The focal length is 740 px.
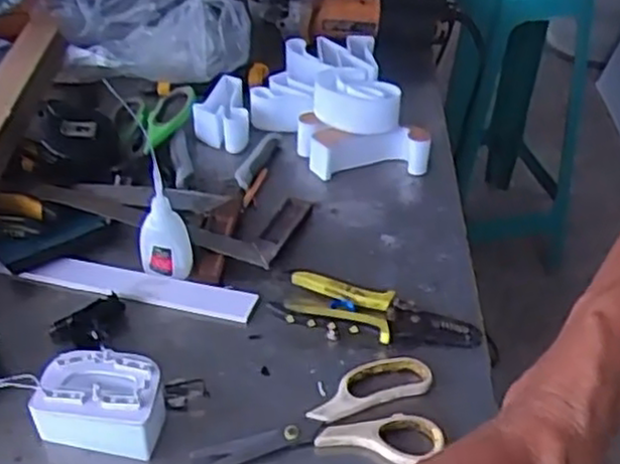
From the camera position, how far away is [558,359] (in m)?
0.32

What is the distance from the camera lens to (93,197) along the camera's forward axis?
2.349 feet

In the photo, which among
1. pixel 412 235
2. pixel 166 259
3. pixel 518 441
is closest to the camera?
pixel 518 441

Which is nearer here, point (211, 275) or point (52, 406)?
point (52, 406)

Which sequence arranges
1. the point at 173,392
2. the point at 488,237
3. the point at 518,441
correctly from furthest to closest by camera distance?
the point at 488,237 > the point at 173,392 > the point at 518,441

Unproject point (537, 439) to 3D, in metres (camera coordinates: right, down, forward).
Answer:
(0.087, 0.079, 0.283)

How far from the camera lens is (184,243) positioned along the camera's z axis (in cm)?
64.6

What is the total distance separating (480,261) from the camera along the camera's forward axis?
1.68m

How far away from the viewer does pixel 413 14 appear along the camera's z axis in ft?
3.35

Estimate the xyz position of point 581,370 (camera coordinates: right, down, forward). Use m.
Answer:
(0.111, 0.057, 0.304)

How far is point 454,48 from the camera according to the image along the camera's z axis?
1.11 metres

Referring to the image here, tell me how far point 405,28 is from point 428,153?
0.31 metres

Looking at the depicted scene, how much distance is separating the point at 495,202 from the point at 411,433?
148.2 cm

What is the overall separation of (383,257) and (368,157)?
0.15 metres

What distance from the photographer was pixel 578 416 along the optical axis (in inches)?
11.47

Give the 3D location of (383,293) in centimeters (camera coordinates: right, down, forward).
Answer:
(6.3, 5.3, 63.6)

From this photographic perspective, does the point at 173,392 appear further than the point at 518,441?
Yes

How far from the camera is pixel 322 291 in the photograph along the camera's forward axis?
2.110 ft

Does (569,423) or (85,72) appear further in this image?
(85,72)

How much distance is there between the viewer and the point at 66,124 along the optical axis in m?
0.75

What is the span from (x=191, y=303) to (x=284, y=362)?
10.1cm

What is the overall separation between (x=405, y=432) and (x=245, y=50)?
0.54 meters

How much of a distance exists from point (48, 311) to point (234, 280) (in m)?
0.16
